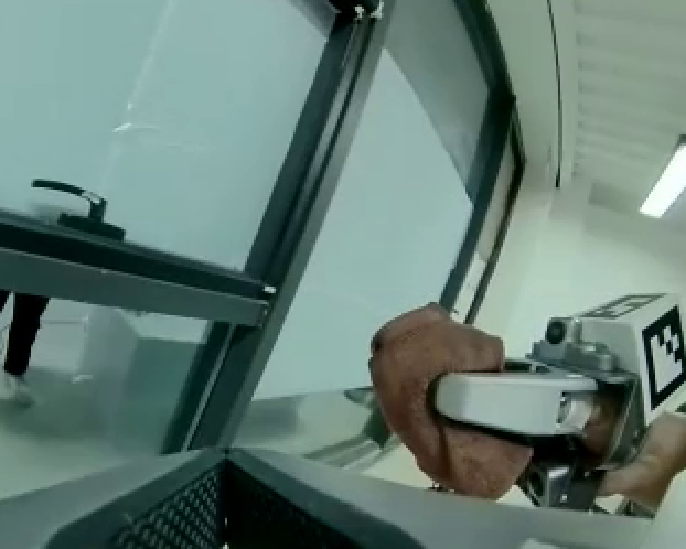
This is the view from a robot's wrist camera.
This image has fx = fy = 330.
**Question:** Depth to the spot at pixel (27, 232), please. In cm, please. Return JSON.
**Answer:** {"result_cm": 32.7}

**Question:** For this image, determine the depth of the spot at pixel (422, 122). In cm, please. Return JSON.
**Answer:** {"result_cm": 130.7}

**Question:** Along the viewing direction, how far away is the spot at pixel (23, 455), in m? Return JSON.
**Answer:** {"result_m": 0.794}

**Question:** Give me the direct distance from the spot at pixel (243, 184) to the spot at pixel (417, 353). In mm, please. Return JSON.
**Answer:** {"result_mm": 615}

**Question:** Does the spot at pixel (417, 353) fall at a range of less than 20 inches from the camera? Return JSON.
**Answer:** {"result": true}

